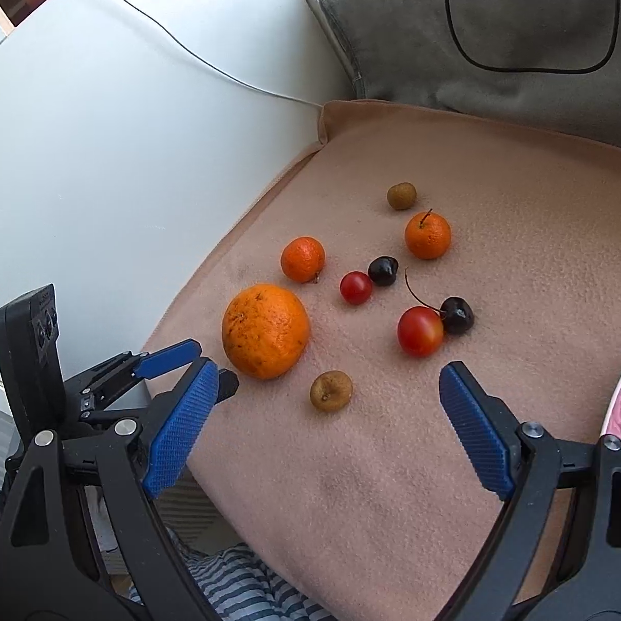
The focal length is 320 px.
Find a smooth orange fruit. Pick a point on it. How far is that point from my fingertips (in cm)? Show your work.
Where the fingertips would meet: pixel (329, 365), depth ≈ 12.9 cm
Smooth orange fruit: pixel (265, 327), depth ≈ 21.7 cm
Forward = object depth - fingertip depth = 21.7 - 12.9 = 8.8 cm
Right of the fingertips ≈ -4.4 cm
Down from the fingertips ≈ -0.2 cm
Straight-line distance = sqrt(forward^2 + right^2 + down^2) = sqrt(8.8^2 + (-4.4)^2 + (-0.2)^2) = 9.8 cm
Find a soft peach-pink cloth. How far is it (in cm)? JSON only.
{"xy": [581, 244], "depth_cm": 18.2}
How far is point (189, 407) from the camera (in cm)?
8.6
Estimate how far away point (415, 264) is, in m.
0.249
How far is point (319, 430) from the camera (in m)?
0.202
